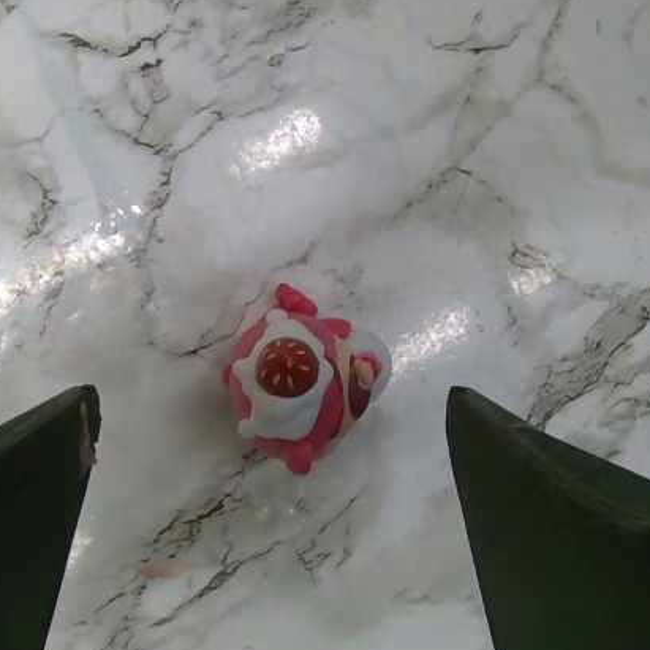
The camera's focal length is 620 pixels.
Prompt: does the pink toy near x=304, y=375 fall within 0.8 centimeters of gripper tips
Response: no

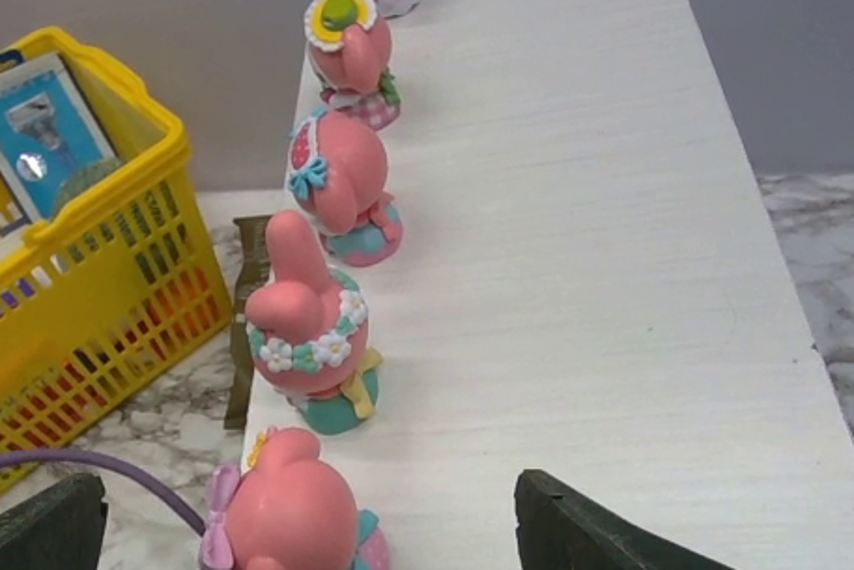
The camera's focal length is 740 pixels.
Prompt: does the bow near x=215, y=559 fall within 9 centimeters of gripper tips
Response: yes

